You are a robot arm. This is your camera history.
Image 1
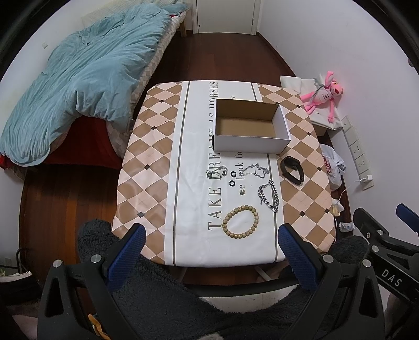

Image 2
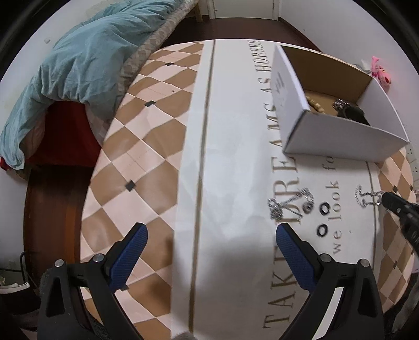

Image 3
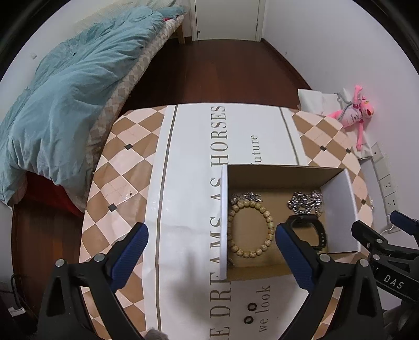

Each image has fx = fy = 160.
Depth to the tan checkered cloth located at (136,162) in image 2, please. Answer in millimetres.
177 millimeters
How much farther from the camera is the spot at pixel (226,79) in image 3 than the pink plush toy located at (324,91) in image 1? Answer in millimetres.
381 millimeters
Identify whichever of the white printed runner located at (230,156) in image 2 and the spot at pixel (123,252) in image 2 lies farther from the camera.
the white printed runner located at (230,156) in image 2
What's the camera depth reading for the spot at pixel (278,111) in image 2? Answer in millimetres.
168 millimeters
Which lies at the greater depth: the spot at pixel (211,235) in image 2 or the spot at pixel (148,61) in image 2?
the spot at pixel (148,61) in image 2
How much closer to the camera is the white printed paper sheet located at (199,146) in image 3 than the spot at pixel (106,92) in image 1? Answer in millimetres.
93 millimeters
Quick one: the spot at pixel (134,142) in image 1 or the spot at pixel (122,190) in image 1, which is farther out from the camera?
the spot at pixel (134,142) in image 1
